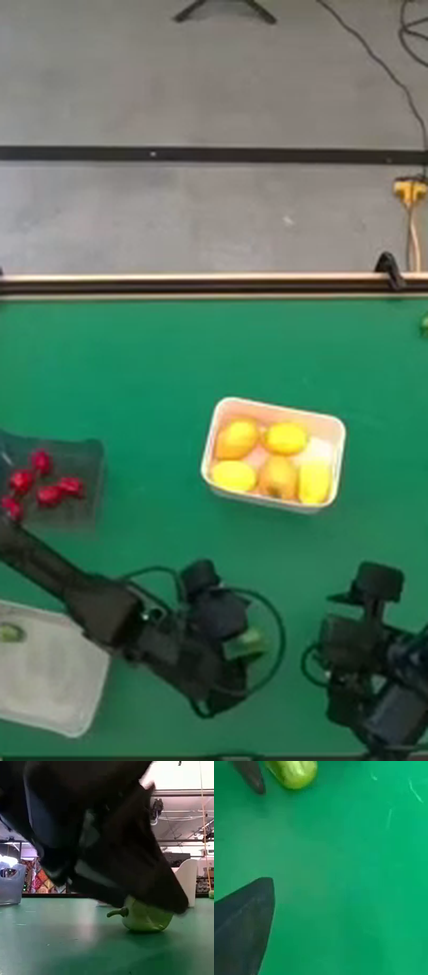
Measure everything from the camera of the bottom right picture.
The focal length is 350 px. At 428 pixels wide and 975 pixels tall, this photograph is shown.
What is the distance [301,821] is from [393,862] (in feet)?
0.202

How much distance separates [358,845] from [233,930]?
0.138 m

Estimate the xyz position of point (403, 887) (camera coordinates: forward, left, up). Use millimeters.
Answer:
(208, -51, -12)

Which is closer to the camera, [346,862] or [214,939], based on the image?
[214,939]

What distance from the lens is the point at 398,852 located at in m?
0.211

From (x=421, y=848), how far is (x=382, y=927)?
55mm

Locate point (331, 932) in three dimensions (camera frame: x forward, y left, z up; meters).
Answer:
(0.200, -0.007, -0.036)

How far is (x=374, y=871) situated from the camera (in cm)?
20.8

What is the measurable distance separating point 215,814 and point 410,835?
118 millimetres

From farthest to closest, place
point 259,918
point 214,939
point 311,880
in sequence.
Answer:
point 311,880 → point 259,918 → point 214,939

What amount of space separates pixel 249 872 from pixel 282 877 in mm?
19

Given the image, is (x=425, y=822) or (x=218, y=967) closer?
(x=218, y=967)

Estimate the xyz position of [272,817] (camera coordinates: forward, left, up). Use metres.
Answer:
(0.208, 0.029, 0.030)

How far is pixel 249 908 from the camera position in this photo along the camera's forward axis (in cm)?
8.8

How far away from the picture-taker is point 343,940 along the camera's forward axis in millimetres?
200

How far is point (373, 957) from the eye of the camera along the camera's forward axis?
7.85 inches

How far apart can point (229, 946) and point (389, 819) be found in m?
0.156

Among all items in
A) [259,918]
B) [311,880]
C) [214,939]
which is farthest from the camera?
[311,880]

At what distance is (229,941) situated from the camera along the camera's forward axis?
0.080 metres

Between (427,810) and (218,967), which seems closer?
(218,967)

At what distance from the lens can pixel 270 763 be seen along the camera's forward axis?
0.198 m

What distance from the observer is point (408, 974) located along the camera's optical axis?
0.655 feet

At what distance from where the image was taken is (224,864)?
0.660 ft
